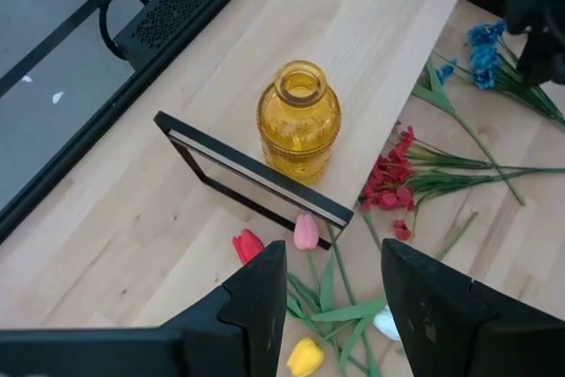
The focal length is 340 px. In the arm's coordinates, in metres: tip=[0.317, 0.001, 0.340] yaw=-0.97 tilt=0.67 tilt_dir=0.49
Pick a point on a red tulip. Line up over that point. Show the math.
Red tulip: pixel (247, 247)
Going straight down, the gripper lands at: (287, 288)
Offset right in the image ≈ -0.051 m
Offset up in the image ≈ 0.048 m
Image right, in the arm's axes = (cos(yaw), sin(yaw)) = (cos(-0.97), sin(-0.97)) = (0.565, -0.825)
Image up, in the arm's axes = (-sin(yaw), cos(yaw)) = (0.825, 0.565)
Move = offset right · image right + offset up · image up = -0.051 · (0.565, -0.825) + 0.048 · (0.825, 0.565) = (0.011, 0.069) m
Goal = tip + move = (0.317, 0.001) + (0.011, 0.069) = (0.328, 0.070) m
Distance to move = √(0.011² + 0.069²) = 0.070 m
Lined up before the move (within 0.02 m)? 0.070 ≥ 0.02, so no
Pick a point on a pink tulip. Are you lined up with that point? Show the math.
Pink tulip: pixel (307, 229)
Going straight down, the gripper lands at: (287, 288)
Offset right in the image ≈ 0.025 m
Offset up in the image ≈ 0.072 m
Image right, in the arm's axes = (cos(yaw), sin(yaw)) = (cos(-0.97), sin(-0.97)) = (0.565, -0.825)
Image up, in the arm's axes = (-sin(yaw), cos(yaw)) = (0.825, 0.565)
Move = offset right · image right + offset up · image up = 0.025 · (0.565, -0.825) + 0.072 · (0.825, 0.565) = (0.074, 0.020) m
Goal = tip + move = (0.317, 0.001) + (0.074, 0.020) = (0.391, 0.021) m
Distance to move = √(0.074² + 0.020²) = 0.077 m
Lined up (within 0.02 m)? 0.077 ≥ 0.02, so no
